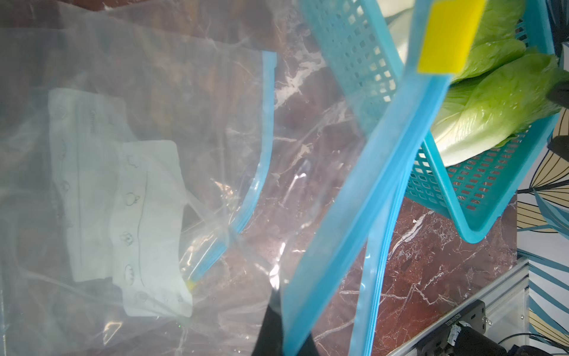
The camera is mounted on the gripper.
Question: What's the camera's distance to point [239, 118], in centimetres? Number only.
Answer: 21.6

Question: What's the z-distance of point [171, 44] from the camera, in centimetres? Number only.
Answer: 18.8

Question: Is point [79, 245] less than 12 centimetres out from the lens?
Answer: No

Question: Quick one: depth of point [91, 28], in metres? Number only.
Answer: 0.165

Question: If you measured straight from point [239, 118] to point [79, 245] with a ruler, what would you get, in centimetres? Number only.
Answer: 16.6

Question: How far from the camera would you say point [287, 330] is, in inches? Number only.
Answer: 2.7

